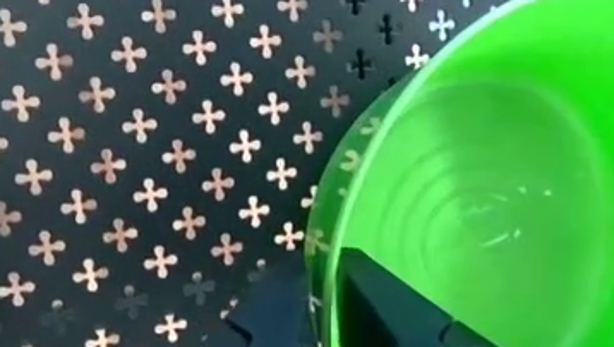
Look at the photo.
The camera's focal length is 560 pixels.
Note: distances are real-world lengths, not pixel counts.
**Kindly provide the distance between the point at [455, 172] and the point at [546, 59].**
~3.7cm

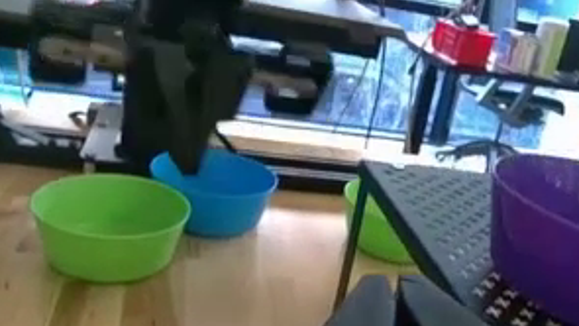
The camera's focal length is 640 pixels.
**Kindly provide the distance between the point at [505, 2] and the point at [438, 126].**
~75.8cm

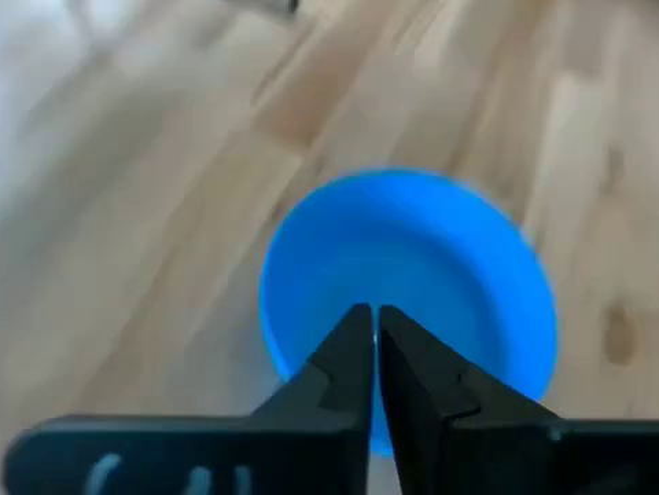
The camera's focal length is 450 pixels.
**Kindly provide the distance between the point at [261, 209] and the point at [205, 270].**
~4.6cm

